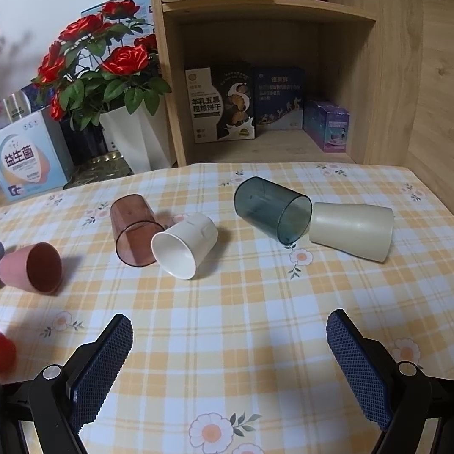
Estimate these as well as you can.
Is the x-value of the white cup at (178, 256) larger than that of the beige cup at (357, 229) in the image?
no

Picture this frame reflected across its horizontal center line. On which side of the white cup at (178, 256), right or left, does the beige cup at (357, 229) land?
right

